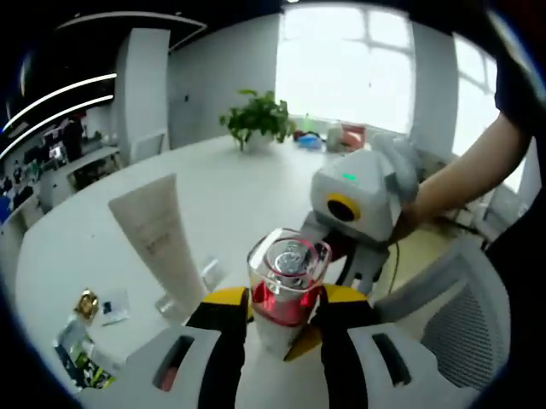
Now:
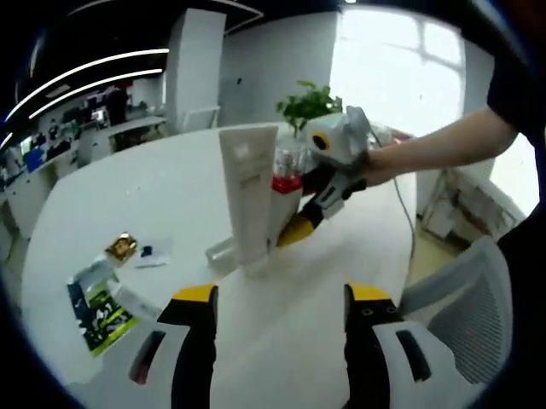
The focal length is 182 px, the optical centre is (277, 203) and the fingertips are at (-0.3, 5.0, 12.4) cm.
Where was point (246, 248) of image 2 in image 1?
[184, 301]
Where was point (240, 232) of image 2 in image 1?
[171, 289]
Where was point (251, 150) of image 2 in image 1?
[151, 210]
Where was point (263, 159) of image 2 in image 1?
[167, 215]
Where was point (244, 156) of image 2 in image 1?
[144, 218]
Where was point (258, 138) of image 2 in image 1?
[155, 194]
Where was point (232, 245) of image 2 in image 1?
[172, 298]
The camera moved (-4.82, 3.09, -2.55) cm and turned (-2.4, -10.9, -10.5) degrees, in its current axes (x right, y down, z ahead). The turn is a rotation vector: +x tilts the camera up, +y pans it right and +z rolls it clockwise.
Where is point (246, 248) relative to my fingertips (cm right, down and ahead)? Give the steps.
Match in image 1: (184, 301)
Lens distortion: too large to triangulate
Depth by eye ≈ 20.3 cm
Right of the camera ≈ -3.6 cm
Down from the camera ≈ 5.1 cm
Offset = (right, down, depth) - fingertips = (-3.6, 5.1, 20.3) - (-0.3, 5.0, 12.4) = (-3.3, 0.1, 7.9) cm
Between the fingers? no
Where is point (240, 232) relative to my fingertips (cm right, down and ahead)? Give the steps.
Match in image 1: (171, 289)
Lens distortion: too large to triangulate
Depth by eye ≈ 18.7 cm
Right of the camera = (x - centre x) · depth / focal length = (240 - 277) · 18.7 / 182 = -3.8 cm
Down from the camera = (y - centre y) · depth / focal length = (232 - 203) · 18.7 / 182 = 3.0 cm
Offset = (right, down, depth) - fingertips = (-3.8, 3.0, 18.7) - (-0.3, 5.0, 12.4) = (-3.5, -2.0, 6.3) cm
Between the fingers? no
